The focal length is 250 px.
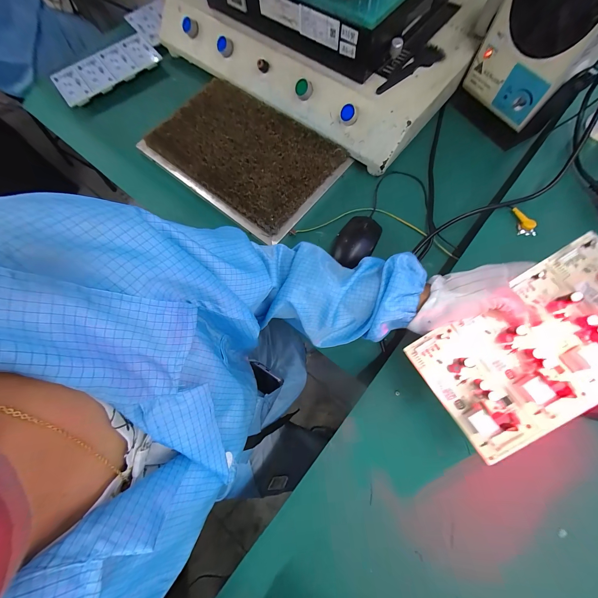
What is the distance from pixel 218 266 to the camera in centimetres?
21.4

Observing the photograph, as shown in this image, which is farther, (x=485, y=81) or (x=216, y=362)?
(x=485, y=81)

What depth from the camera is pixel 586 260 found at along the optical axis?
0.829ft

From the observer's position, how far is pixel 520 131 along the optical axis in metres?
0.45

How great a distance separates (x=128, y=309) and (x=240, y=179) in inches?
14.06

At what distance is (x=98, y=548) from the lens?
0.14 metres

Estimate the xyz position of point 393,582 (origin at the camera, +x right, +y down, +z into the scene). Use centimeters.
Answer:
(10.0, 30.0, 26.7)

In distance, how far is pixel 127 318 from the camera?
157mm

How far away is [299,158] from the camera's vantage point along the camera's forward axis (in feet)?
1.48

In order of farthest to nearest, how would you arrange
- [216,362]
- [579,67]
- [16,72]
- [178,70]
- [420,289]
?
[16,72]
[178,70]
[579,67]
[420,289]
[216,362]

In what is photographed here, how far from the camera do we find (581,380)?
0.23 metres

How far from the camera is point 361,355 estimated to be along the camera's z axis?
0.39 m

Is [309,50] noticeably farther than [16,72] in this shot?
No

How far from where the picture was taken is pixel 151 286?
6.41 inches

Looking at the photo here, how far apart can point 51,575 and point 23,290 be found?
0.469 ft

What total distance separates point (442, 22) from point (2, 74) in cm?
142.3

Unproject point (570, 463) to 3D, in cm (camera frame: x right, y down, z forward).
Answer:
(30.8, 18.7, 28.6)

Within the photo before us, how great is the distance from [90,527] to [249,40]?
2.294 ft

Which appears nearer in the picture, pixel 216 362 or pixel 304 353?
pixel 216 362

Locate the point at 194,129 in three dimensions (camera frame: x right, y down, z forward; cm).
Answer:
(-19.9, -32.3, 48.0)

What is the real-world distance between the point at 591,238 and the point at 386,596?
0.42m

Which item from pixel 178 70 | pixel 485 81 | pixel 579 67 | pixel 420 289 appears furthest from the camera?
pixel 178 70

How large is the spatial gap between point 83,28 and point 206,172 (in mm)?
1050
